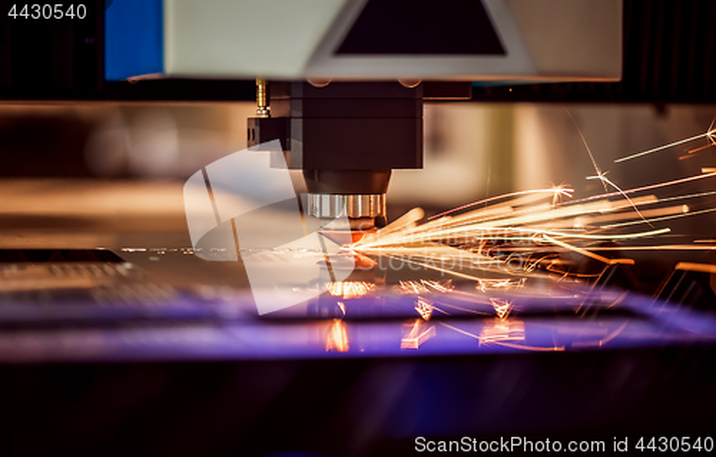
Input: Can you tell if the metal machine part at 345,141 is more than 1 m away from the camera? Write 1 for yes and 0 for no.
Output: 0
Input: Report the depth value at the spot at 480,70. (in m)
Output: Roughly 0.637 m.
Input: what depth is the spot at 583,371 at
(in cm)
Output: Maybe 58.2 cm.
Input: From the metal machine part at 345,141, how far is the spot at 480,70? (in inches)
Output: Looks like 4.0 in.
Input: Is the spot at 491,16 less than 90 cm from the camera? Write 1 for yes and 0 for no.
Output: 1
